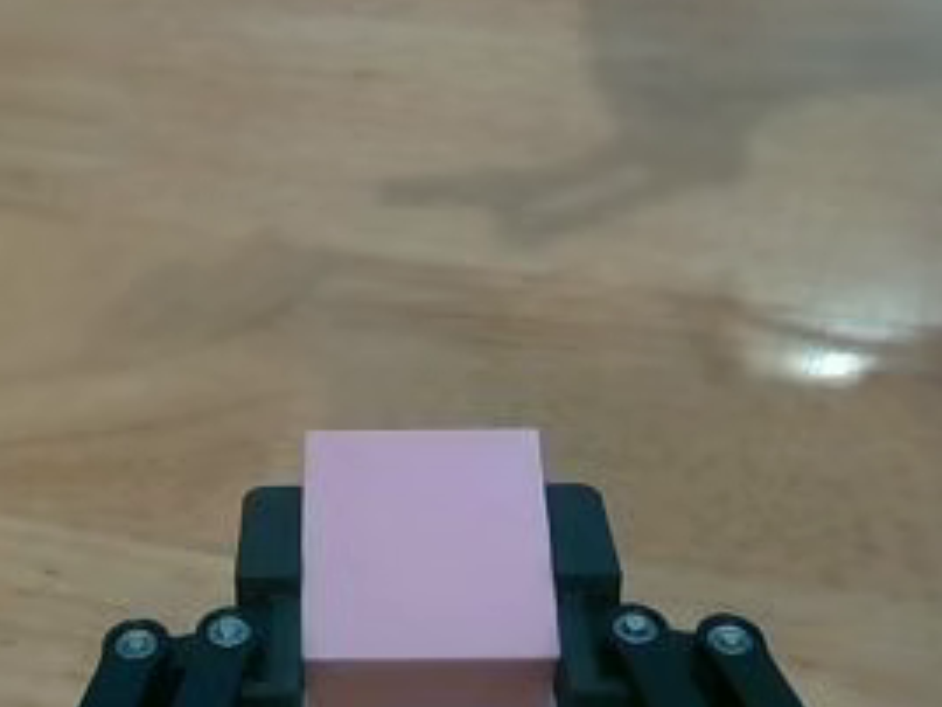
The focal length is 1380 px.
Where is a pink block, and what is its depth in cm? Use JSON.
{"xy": [428, 586], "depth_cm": 15.9}
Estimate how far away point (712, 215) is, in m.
0.309
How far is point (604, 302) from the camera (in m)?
0.297
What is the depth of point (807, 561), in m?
0.254
